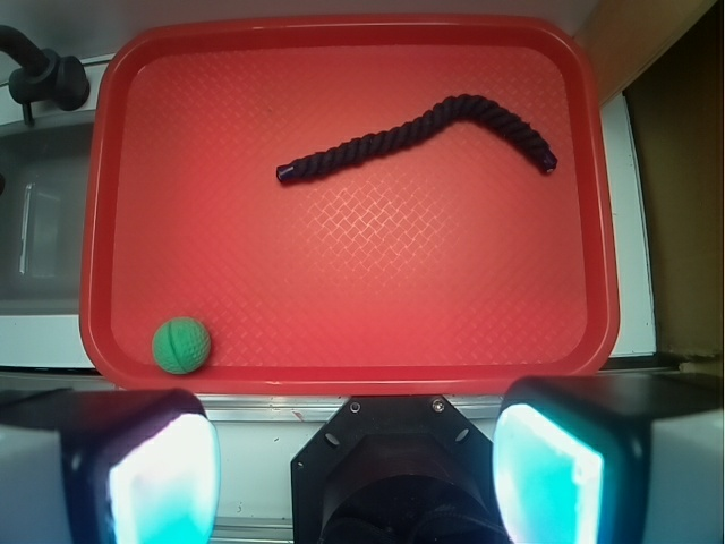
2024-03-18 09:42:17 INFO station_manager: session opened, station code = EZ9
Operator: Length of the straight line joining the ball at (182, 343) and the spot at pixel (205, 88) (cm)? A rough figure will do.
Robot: around 21 cm
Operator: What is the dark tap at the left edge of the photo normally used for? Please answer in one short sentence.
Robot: It is normally used to dispense water into a sink.
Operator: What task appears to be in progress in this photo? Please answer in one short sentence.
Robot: A gripper appears to be positioned over a tray, possibly to pick up one of the items on it.
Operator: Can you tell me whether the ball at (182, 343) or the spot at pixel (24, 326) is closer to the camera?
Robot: the ball at (182, 343)
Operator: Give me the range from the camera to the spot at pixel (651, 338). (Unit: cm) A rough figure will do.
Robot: around 29 cm
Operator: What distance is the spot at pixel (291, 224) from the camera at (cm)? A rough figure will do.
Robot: around 29 cm
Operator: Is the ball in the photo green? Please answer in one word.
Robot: Yes
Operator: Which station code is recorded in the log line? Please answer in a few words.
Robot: Station code EZ9
